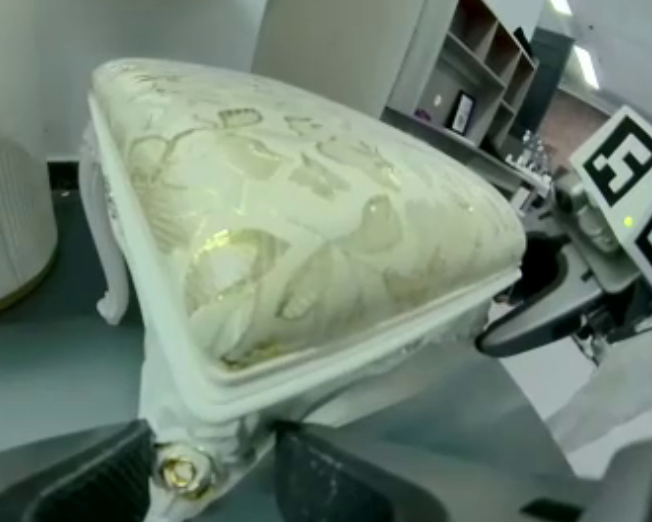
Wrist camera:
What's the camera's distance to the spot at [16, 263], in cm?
approximately 33.8 cm
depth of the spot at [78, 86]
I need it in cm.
approximately 53.0 cm
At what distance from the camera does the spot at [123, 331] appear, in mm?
approximately 428 mm
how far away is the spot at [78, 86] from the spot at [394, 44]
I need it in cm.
approximately 75.7 cm
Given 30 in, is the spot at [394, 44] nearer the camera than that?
yes
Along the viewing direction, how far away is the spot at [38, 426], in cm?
approximately 24.9 cm
